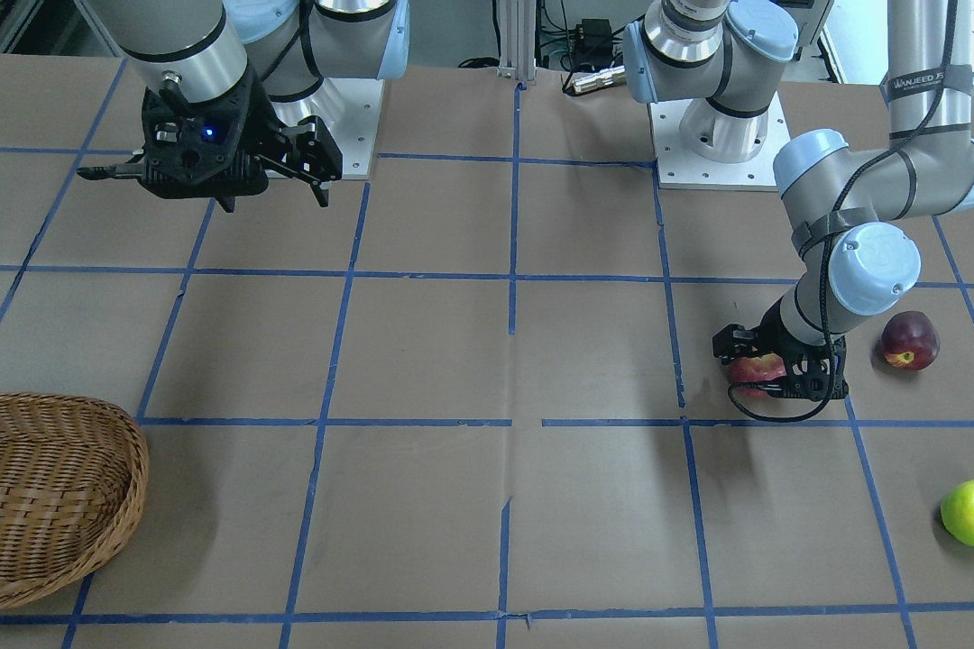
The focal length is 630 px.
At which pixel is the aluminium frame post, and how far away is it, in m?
(517, 18), 1.090 m
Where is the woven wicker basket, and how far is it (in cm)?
(63, 479), 77.0 cm
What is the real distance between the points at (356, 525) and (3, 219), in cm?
77.6
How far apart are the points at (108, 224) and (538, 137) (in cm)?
70.7
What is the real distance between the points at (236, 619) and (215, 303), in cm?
44.7
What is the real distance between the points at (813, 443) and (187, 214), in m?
1.009
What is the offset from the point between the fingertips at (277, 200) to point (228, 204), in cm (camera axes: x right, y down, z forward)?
-4.3, 0.6, -1.2
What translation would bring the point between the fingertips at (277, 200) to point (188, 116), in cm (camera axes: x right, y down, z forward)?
1.4, -2.5, -17.5
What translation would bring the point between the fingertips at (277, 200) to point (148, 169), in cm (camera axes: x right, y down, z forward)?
-1.4, 1.4, -17.6
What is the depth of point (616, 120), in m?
1.149
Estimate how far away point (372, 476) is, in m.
0.808
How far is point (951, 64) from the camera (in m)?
0.607
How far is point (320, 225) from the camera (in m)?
0.999
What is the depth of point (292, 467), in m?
0.805
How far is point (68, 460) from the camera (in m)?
0.786
